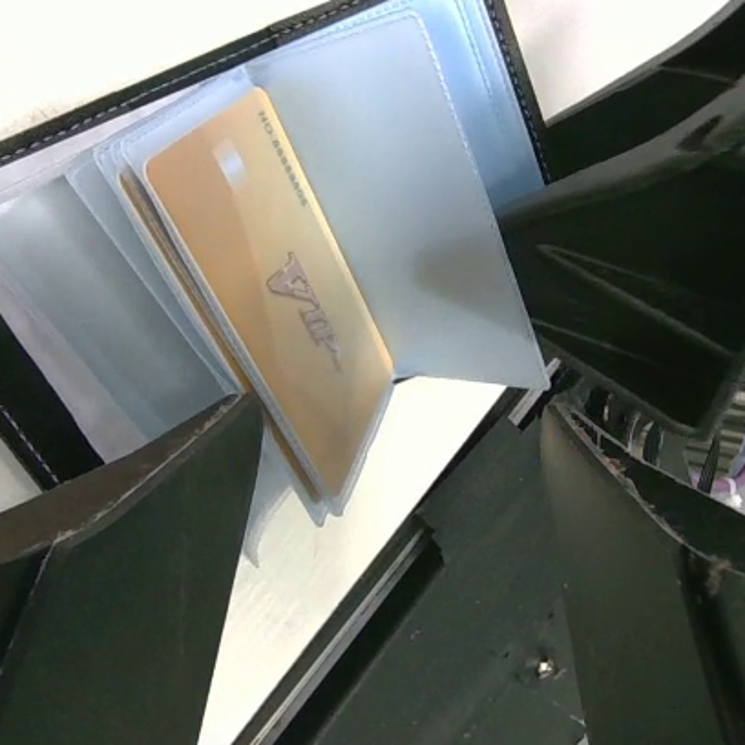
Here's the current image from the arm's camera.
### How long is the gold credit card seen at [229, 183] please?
8.1 centimeters

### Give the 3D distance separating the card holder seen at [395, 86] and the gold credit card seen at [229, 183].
4.0 centimeters

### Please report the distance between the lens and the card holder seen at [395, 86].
15.0 centimeters

